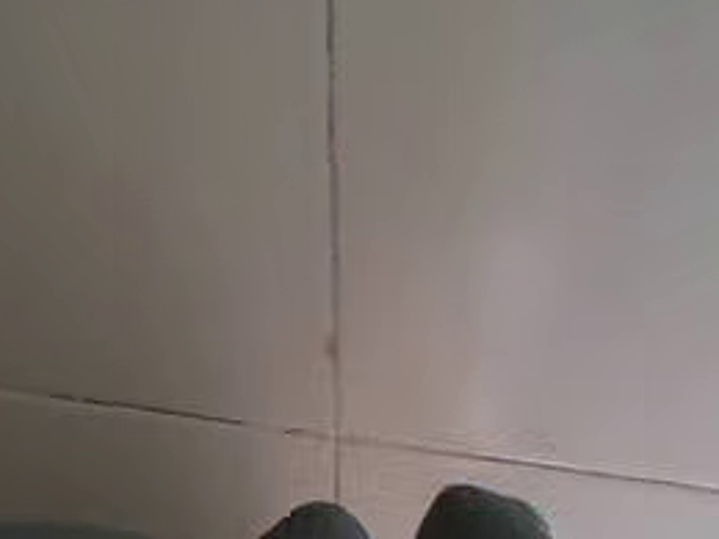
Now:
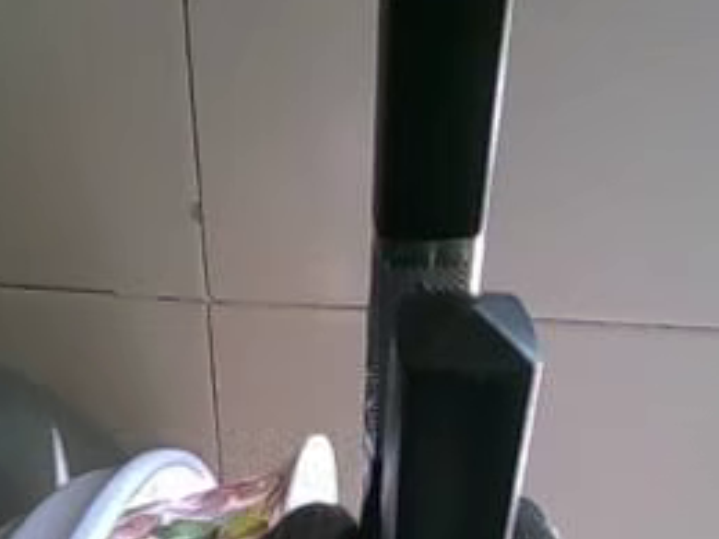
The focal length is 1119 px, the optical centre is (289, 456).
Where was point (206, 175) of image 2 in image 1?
[341, 314]
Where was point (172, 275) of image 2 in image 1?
[302, 410]
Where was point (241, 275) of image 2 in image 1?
[372, 415]
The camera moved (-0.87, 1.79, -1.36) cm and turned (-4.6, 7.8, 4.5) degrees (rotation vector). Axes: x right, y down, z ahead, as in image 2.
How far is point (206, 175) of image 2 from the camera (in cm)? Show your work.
Same point in image 1: (341, 314)
Lens distortion: small
Without the rotation = (341, 314) rotated by (4.6, -7.8, -4.5) degrees = (173, 223)
Disparity in y = 223 - 175 = 48 px
Pixels from centre = 223 - 456 = -233 px
Depth = (focal length × move down - pixels from centre × move ahead) / disparity = (1119 × 1.79 - (-233) × (-1.36)) / 48 = (2003.01 - 316.88) / 48 = 1686.13 / 48 = 35.1 cm
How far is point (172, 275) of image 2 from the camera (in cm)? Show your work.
Same point in image 1: (302, 410)
Lens distortion: small
Without the rotation = (302, 410) rotated by (4.6, -7.8, -4.5) degrees = (141, 324)
Disparity in y = 324 - 275 = 49 px
Pixels from centre = 324 - 456 = -132 px
Depth = (focal length × move down - pixels from centre × move ahead) / disparity = (1119 × 1.79 - (-132) × (-1.36)) / 49 = (2003.01 - 179.52) / 49 = 1823.49 / 49 = 37.2 cm
